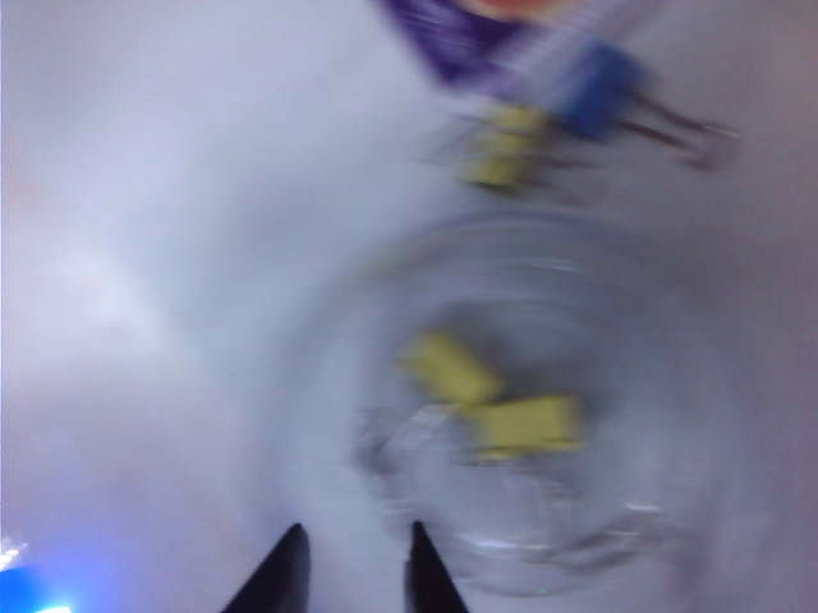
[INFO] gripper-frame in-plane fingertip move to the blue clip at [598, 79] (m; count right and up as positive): (0.062, 0.047)
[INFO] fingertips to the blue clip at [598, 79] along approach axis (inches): 5.0
